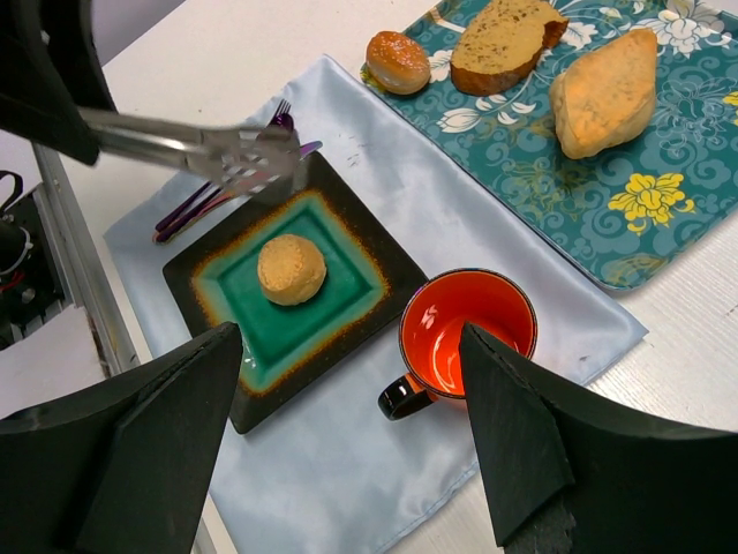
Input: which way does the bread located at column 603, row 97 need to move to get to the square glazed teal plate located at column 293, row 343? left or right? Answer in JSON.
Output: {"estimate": "left"}
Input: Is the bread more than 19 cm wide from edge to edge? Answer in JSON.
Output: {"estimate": false}
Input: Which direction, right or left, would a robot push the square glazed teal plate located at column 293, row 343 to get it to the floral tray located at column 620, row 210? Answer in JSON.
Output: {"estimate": "right"}
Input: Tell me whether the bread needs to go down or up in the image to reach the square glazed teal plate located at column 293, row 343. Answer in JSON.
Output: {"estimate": "down"}
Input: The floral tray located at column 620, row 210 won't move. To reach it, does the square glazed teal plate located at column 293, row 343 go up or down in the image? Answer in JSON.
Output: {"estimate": "up"}
